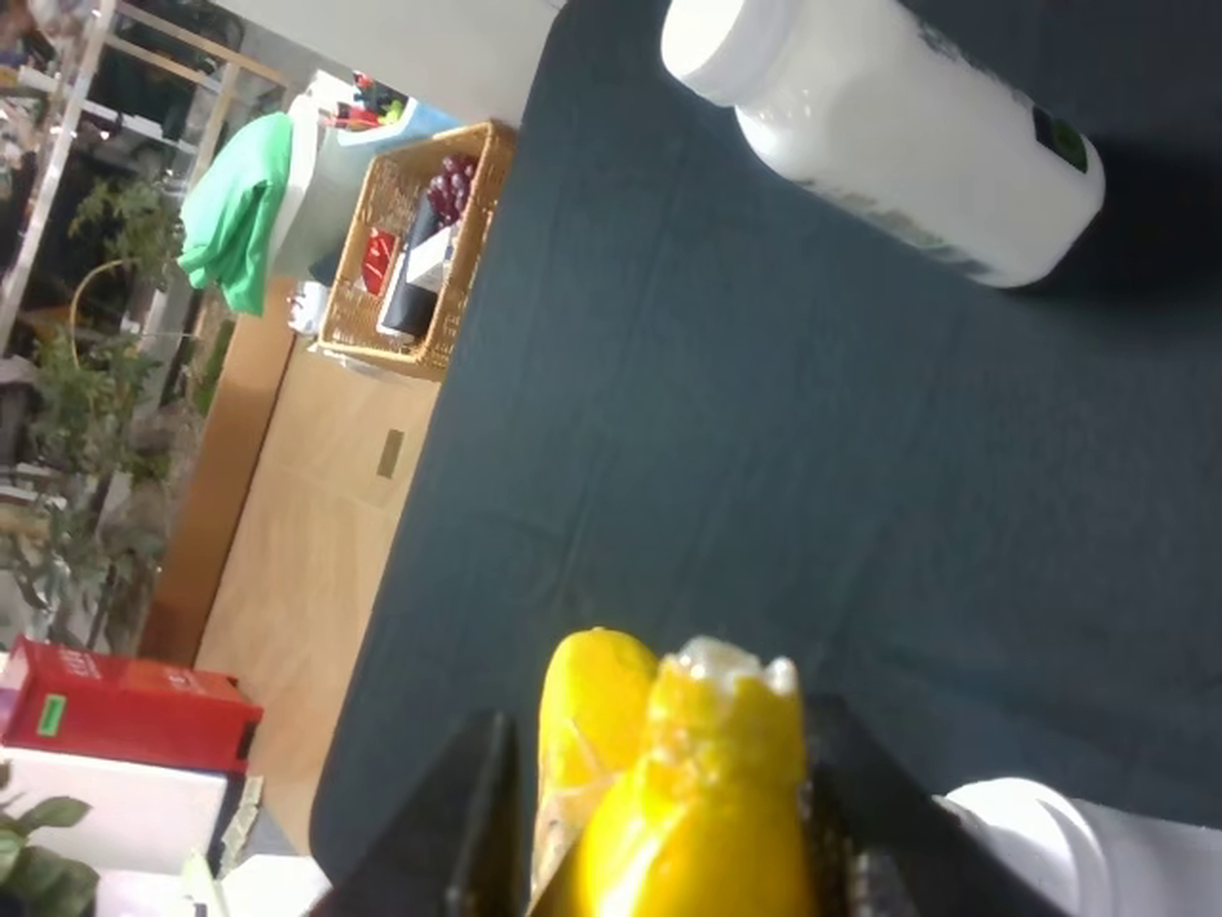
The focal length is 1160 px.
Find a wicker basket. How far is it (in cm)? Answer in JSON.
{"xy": [401, 172], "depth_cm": 140.2}
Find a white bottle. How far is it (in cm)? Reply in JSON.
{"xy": [860, 104], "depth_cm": 32.3}
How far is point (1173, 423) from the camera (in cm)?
34.9
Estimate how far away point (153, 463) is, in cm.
326.7
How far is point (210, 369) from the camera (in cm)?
307.8
